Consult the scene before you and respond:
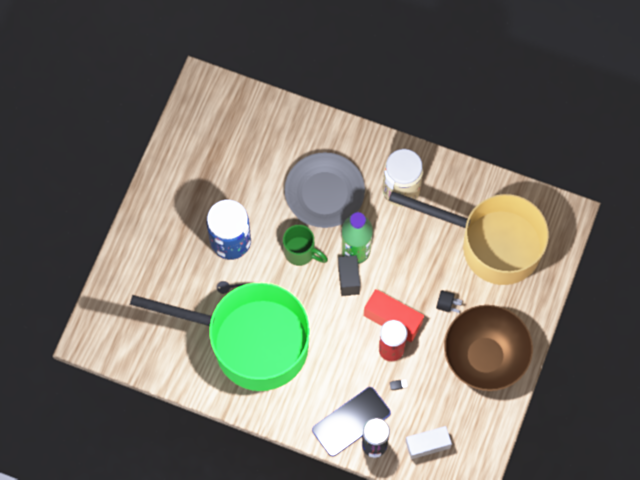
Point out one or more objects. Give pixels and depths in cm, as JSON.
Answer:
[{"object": "charger", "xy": [447, 302], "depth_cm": 348.1}]

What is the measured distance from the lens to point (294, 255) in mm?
3487

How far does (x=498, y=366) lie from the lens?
347.7 centimetres

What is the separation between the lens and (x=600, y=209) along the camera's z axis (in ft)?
14.46

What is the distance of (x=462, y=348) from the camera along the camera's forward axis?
348.6 cm

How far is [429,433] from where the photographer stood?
11.129 ft

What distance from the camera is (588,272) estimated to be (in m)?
4.35

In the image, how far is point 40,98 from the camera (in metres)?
4.51

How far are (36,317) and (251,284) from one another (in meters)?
1.08

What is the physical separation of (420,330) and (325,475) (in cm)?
81.1

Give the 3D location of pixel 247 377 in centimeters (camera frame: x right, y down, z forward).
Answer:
(-14.4, 27.2, 335.7)

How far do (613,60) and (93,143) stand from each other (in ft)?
4.61

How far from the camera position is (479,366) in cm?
347.7

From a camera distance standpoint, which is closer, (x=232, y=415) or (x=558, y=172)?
(x=232, y=415)

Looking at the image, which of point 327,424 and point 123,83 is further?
point 123,83

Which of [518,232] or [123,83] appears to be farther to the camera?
[123,83]

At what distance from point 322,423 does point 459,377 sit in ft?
0.96

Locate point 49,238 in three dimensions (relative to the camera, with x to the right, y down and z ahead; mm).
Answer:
(-700, -4, 4386)
